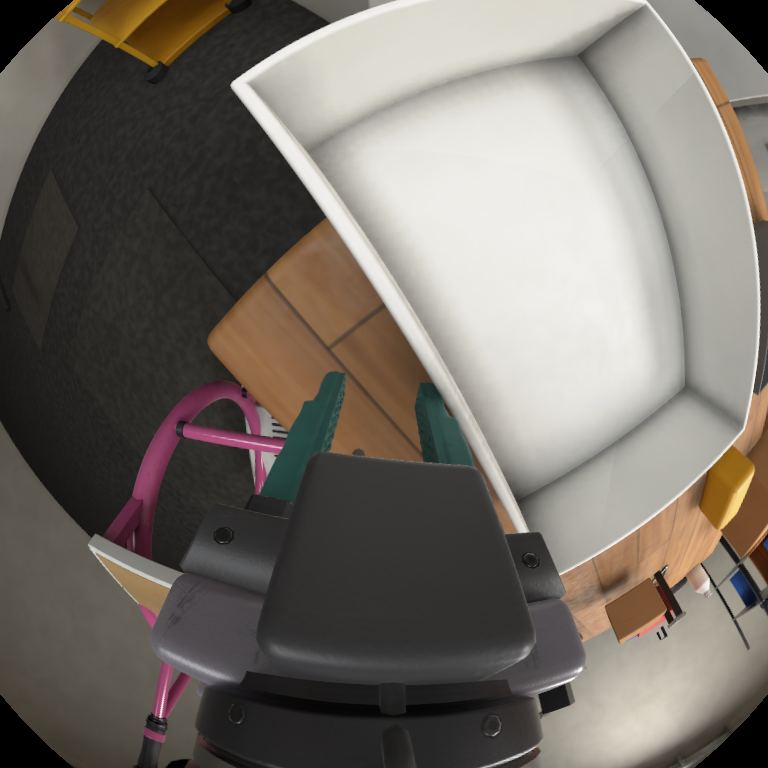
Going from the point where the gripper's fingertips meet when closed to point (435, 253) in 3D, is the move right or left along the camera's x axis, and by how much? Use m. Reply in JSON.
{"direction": "right", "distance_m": 0.045}

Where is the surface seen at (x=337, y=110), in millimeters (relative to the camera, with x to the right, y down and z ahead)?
(-34, -201, 152)

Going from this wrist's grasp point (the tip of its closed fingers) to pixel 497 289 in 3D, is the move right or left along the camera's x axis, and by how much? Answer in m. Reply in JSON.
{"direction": "right", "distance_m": 0.104}

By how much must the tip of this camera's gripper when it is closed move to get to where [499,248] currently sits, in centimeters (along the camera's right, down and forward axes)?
(10.3, -12.3, 6.2)

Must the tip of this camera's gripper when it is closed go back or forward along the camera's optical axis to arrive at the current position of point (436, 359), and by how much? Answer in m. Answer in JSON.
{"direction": "back", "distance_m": 0.029}

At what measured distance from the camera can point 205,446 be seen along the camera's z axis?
1.371m

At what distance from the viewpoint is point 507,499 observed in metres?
0.180

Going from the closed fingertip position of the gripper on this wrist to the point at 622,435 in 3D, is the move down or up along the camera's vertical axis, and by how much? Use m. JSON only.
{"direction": "down", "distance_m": 0.068}

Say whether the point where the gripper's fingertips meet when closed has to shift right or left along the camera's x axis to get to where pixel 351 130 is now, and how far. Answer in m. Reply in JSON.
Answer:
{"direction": "left", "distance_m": 0.026}

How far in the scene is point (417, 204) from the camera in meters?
0.217

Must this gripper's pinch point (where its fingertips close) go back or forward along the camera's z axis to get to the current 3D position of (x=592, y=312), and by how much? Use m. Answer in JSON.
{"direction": "forward", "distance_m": 0.082}

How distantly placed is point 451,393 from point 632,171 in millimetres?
332

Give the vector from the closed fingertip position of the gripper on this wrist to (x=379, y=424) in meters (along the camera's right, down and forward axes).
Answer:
(-0.003, 0.040, 0.149)

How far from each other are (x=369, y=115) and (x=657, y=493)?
1.594 feet

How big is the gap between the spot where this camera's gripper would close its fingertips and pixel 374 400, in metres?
0.138

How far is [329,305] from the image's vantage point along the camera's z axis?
265 millimetres

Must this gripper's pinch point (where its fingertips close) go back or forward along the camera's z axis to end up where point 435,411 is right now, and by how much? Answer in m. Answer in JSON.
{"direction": "back", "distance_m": 0.034}

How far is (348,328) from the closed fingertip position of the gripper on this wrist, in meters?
0.124

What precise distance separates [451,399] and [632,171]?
334 mm

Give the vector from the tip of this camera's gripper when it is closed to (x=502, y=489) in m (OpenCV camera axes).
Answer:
(0.079, 0.065, 0.007)
